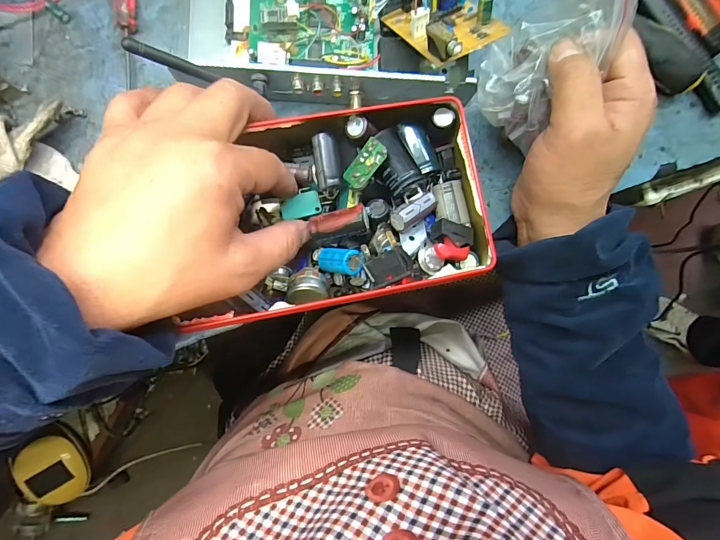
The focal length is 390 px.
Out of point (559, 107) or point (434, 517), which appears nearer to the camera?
point (434, 517)

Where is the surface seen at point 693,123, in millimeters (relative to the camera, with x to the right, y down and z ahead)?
(299, -132, 349)

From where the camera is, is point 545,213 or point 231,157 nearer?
point 231,157

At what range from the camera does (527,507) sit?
205mm

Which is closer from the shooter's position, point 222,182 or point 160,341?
point 222,182

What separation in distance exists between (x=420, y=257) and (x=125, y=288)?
17.2 cm

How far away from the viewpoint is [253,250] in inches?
8.18

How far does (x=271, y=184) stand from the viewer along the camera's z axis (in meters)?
0.222

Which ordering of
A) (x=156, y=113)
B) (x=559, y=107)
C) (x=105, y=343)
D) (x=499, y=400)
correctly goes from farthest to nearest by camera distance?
(x=499, y=400) → (x=559, y=107) → (x=156, y=113) → (x=105, y=343)

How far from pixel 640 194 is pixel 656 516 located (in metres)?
0.283

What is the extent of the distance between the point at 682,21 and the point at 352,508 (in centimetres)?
46.4

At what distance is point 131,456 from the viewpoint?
3.340 ft

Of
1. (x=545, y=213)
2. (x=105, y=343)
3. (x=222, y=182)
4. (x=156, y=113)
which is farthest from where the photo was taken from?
(x=545, y=213)

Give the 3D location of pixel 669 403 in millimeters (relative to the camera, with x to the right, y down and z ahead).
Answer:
(232, 100, 292)

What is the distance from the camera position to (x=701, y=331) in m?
1.143

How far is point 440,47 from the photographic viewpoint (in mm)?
258

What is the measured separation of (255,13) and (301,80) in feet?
0.248

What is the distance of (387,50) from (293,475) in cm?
31.0

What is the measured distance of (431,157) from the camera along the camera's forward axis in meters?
0.271

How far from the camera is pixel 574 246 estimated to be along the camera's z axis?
25.3 cm

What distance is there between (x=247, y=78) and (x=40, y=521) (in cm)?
119.4

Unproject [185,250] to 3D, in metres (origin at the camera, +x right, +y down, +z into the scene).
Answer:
(-0.080, -0.009, 0.178)

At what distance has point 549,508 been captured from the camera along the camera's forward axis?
0.207m
